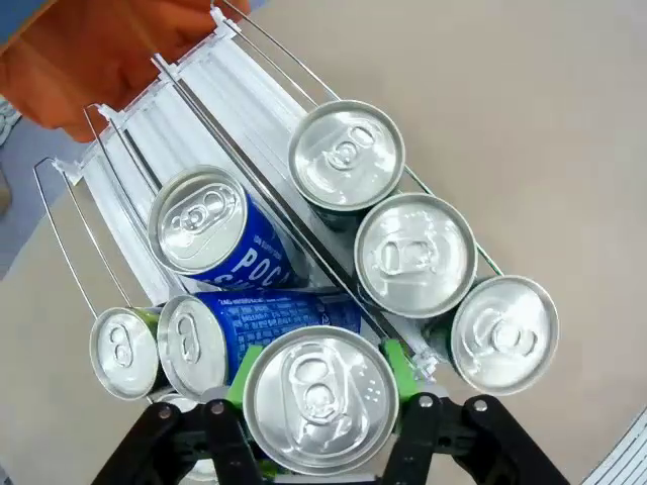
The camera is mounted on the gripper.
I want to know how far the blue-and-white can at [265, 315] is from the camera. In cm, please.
That's 16.7 centimetres.
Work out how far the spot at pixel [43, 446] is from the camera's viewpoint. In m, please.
0.298 metres from the camera.
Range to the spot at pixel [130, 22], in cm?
Approximately 31.8 centimetres.
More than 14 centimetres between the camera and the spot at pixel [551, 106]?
yes
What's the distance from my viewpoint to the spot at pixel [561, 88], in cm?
Roughly 29.2 centimetres from the viewpoint.
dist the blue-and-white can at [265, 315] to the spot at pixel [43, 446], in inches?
The distance is about 16.1 inches.
